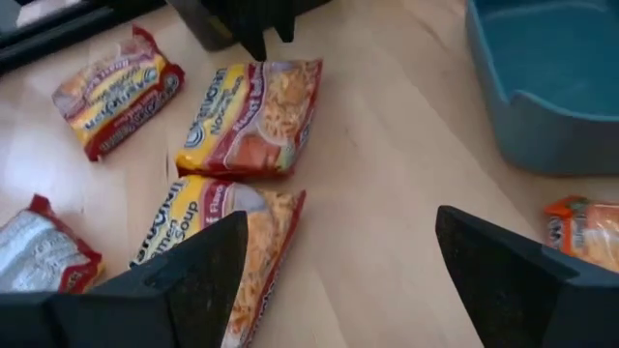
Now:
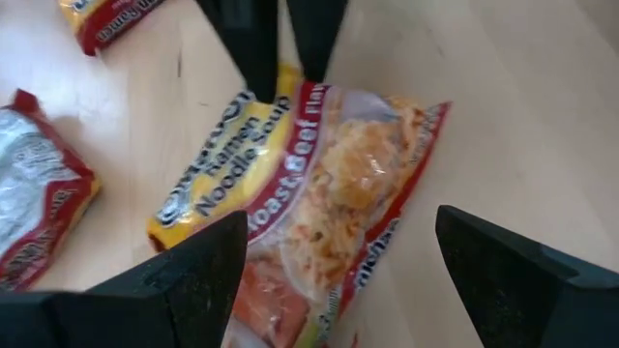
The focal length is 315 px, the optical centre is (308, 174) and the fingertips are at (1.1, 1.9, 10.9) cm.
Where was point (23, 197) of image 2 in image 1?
[42, 281]
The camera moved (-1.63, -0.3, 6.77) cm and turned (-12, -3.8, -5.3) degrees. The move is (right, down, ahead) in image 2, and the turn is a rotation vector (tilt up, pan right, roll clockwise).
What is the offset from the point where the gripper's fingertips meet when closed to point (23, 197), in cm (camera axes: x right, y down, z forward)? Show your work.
Same point in image 1: (42, 281)
Lens distortion: small
Without the rotation = (42, 281) rotated by (12, 3.8, 5.3) degrees = (80, 186)
Shift in x = 80 - 23 = 57 px
Pixels from centre = 80 - 308 = -228 px
Depth = (focal length * move right - pixels from centre * move ahead) / shift = (315 * (-1.63) - (-228) * 6.77) / 57 = (-513.45 - (-1543.56)) / 57 = 1030.11 / 57 = 18.1 cm
Right of the camera: about -16.6 cm
Down from the camera: about 1.3 cm
From the fingertips = (right, down, depth) - fingertips = (-16.6, 1.3, 18.1) - (1.1, 1.9, 10.9) = (-17.7, -0.6, 7.2) cm
Between the fingers? no
